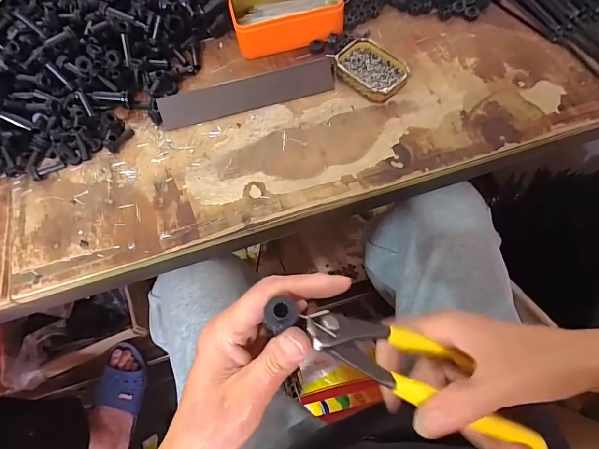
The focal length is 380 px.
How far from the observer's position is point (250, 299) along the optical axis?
0.221 meters

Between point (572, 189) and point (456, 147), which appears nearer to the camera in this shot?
point (456, 147)

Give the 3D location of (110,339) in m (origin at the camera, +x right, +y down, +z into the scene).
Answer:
(-0.443, 0.271, 0.888)

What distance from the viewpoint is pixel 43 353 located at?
2.939 feet

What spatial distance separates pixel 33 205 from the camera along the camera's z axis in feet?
1.447

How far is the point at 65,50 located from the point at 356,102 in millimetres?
371

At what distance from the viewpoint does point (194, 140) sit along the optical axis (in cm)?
46.7

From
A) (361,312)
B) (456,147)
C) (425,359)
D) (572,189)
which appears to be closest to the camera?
(425,359)

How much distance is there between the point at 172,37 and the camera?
505 millimetres

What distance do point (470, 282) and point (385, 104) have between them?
0.772ft

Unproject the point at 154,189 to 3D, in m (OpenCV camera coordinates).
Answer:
(-0.170, -0.041, 0.442)

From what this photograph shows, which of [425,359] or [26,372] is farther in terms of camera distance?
[26,372]

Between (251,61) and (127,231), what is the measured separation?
27.5 centimetres

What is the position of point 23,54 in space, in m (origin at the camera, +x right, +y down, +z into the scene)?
(-0.336, -0.207, 0.461)

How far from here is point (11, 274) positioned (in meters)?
0.408

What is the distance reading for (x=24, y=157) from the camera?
0.456 metres

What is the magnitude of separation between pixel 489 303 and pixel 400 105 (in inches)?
9.99

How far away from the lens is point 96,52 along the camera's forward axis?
0.475 meters

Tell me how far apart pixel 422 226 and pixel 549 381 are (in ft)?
0.844

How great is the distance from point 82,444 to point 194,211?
0.650 metres

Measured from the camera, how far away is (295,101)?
478 mm

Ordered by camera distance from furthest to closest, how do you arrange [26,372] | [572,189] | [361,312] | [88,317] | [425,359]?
1. [361,312]
2. [88,317]
3. [26,372]
4. [572,189]
5. [425,359]

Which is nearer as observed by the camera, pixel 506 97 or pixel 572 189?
pixel 506 97
